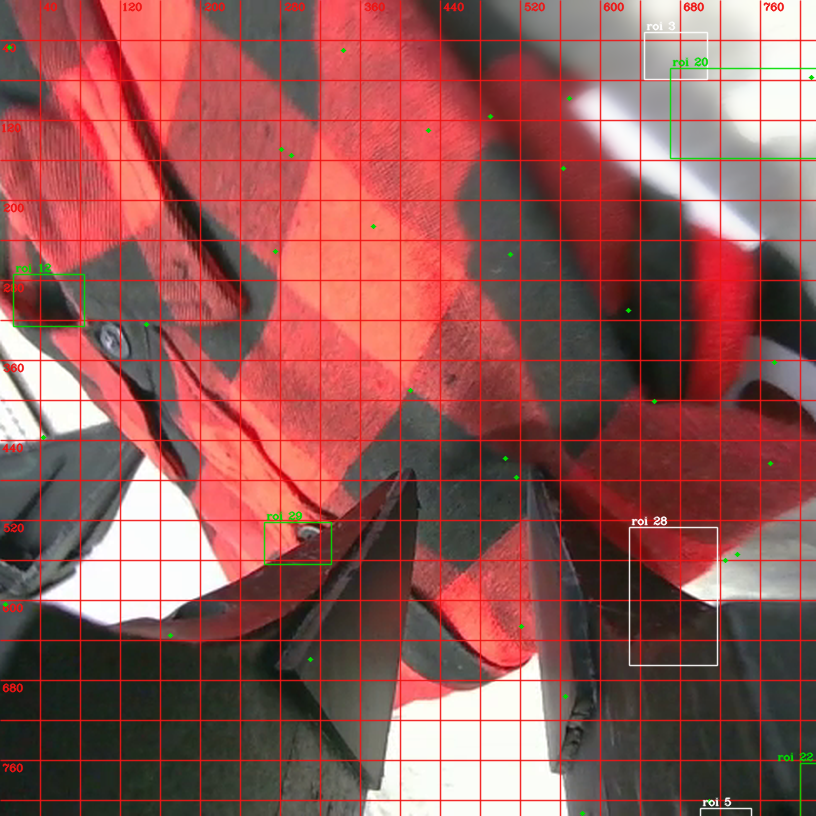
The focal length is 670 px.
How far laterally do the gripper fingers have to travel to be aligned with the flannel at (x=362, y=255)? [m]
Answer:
0.020 m left.
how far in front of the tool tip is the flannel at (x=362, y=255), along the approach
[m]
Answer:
Around 0.021 m.
